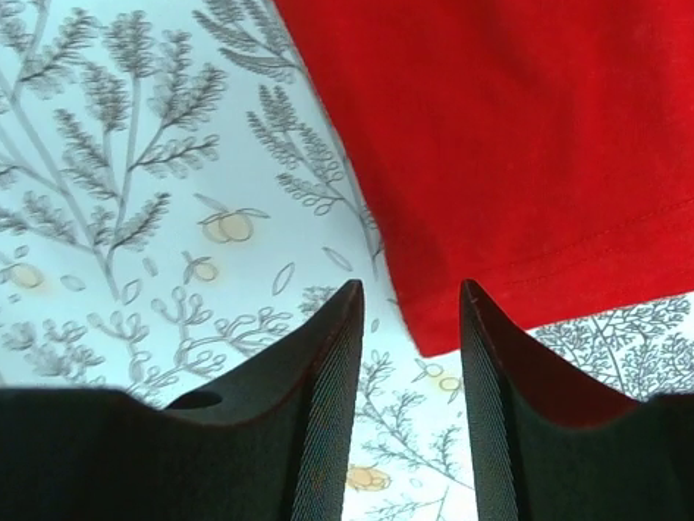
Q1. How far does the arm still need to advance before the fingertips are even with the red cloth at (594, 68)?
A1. roughly 29 millimetres

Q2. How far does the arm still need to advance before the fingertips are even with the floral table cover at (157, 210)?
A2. roughly 20 millimetres

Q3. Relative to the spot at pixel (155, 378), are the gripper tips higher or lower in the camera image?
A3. higher

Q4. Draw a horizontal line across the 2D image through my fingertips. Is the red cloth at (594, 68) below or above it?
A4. above

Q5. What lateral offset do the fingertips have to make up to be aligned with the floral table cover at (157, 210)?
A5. 69 millimetres to the left

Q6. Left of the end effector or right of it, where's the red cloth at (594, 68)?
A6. right

